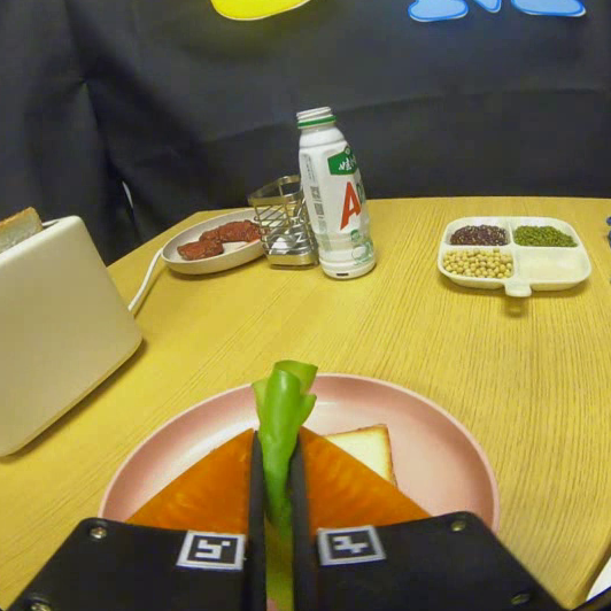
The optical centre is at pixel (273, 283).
With axes x right, y down, z forward, give the vector in inches that goes from the camera to the toaster.
Answer:
(-3.6, 0.9, 4.3)
What is the position of the bottle in inches, measured from the camera along the axes x right, y down, z forward?
Answer:
(0.8, -2.3, 5.7)
